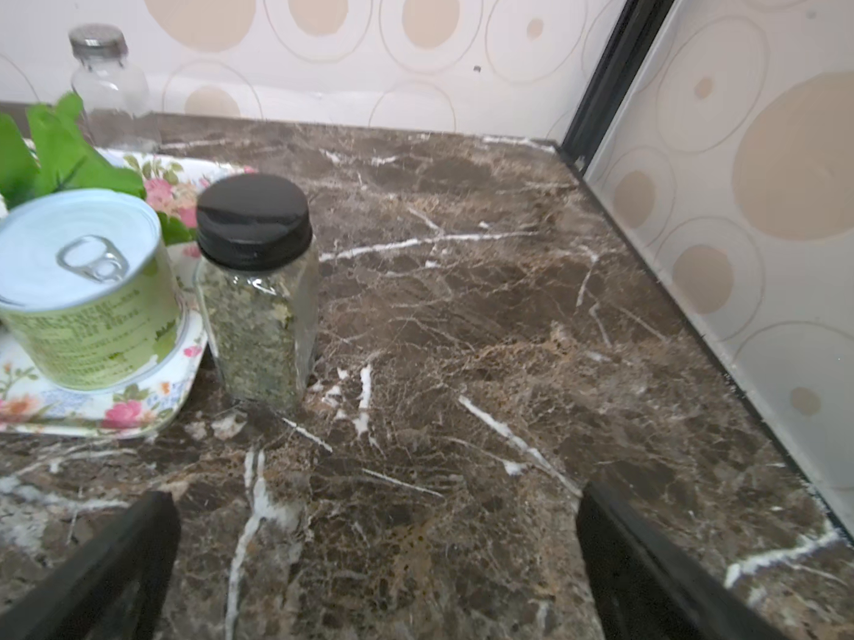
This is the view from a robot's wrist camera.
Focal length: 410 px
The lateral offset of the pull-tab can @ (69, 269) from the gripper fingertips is 13cm to the left.
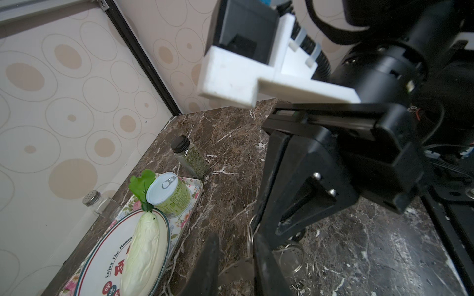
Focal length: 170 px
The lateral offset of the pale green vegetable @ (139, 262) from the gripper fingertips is 16cm to the left.
